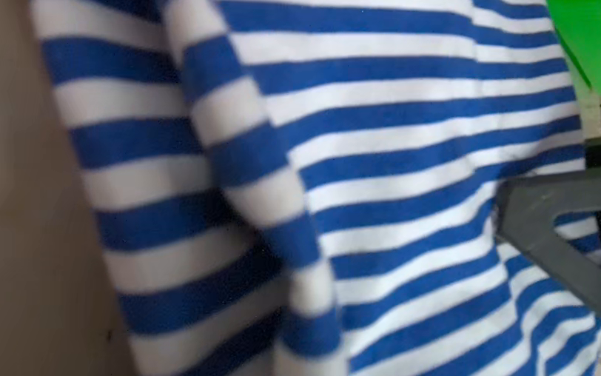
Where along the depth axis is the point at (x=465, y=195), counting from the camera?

About 12.4 cm from the camera.

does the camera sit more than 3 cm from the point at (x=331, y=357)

yes

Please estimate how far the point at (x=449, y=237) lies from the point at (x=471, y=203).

Approximately 1.2 cm.

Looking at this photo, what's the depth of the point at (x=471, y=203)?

Its depth is about 12.7 cm.

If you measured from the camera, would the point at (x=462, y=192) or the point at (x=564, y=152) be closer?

Closer: the point at (x=462, y=192)

